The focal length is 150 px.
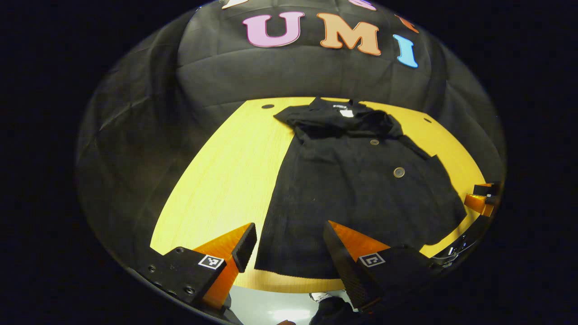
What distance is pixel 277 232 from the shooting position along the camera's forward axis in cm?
17.3

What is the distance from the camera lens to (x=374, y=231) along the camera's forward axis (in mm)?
152

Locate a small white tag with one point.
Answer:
(347, 113)

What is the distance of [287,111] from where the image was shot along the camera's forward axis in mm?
440

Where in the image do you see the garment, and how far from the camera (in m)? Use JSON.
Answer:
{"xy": [356, 189], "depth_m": 0.214}

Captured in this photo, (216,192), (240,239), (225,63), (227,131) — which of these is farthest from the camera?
(225,63)

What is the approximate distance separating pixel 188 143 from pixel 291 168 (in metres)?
0.693

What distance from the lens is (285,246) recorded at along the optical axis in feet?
0.510

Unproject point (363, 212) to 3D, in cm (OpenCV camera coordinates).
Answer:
(11.0, 8.1, 18.0)

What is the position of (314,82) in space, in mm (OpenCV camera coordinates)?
(126, -467, 600)

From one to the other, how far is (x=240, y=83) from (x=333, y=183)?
2.338 ft

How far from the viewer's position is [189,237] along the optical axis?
15.7cm

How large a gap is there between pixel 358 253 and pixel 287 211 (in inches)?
5.30

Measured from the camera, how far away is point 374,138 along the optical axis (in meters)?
0.313

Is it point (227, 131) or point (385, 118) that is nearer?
point (385, 118)

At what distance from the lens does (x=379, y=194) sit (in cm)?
19.9

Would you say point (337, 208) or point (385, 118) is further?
point (385, 118)

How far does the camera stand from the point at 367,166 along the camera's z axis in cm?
24.9

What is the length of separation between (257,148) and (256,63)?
57.5 centimetres
